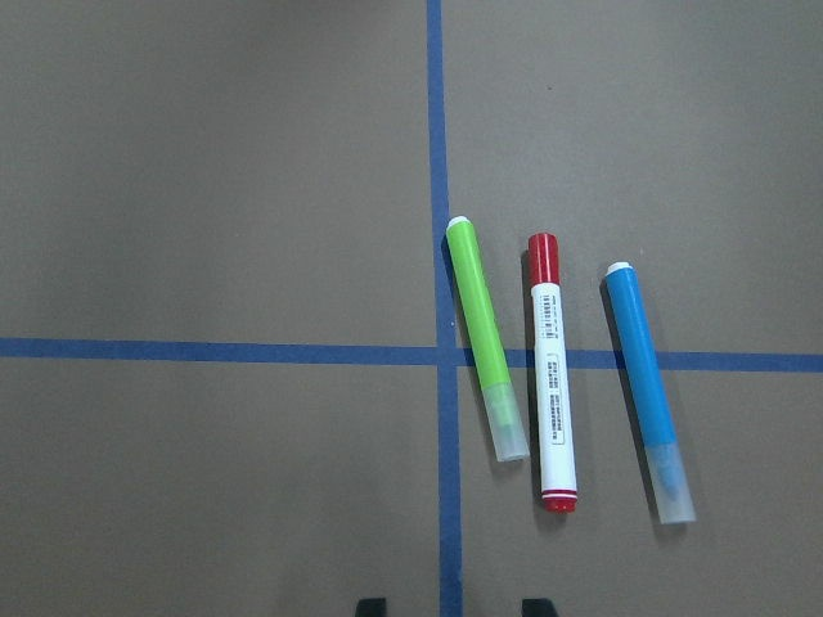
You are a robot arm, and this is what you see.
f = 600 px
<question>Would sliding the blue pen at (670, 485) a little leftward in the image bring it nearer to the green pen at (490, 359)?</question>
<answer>Yes</answer>
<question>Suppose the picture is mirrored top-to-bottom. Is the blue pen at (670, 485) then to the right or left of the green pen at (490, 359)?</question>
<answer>Right</answer>
